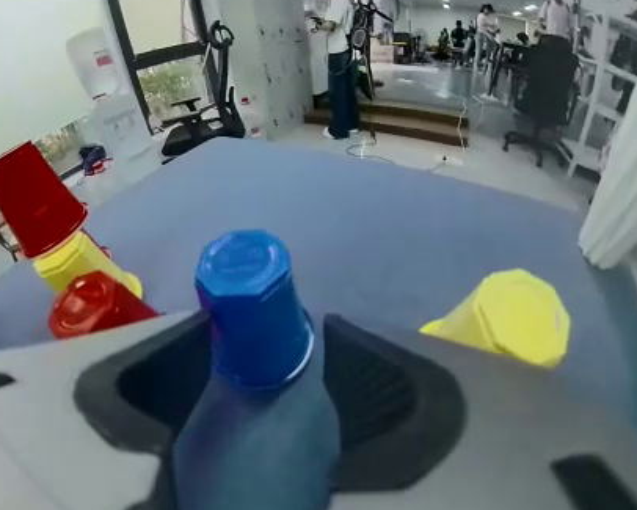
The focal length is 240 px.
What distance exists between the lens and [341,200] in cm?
27.7

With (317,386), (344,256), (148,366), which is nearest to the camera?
(148,366)

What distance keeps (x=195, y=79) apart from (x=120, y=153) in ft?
4.728

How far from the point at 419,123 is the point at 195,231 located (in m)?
2.590

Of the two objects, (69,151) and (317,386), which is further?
(69,151)

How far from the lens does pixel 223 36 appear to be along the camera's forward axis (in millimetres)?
993

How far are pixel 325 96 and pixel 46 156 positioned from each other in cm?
311.5

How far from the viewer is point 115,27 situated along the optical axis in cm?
86.9

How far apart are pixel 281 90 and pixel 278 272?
2524 mm

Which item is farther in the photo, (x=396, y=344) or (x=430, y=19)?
(x=430, y=19)

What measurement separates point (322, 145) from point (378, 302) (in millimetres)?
2178

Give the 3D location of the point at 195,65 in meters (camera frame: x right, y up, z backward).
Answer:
(-1.237, 1.983, -1.752)

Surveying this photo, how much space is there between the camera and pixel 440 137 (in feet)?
6.689

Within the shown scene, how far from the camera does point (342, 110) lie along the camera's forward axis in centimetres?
196.7

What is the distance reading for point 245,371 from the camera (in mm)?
134

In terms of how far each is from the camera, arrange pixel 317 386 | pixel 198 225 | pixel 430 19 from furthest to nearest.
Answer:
pixel 430 19, pixel 198 225, pixel 317 386

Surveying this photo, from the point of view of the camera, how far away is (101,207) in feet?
0.913

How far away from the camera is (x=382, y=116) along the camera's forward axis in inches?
89.72

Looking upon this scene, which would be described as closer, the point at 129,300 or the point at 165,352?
the point at 165,352

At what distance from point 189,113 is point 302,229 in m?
1.354

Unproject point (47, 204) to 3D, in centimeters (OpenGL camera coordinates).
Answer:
(-18.9, 2.5, -9.8)

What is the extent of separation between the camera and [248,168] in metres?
0.338

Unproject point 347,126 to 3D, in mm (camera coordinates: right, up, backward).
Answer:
(323, 1221, -2100)
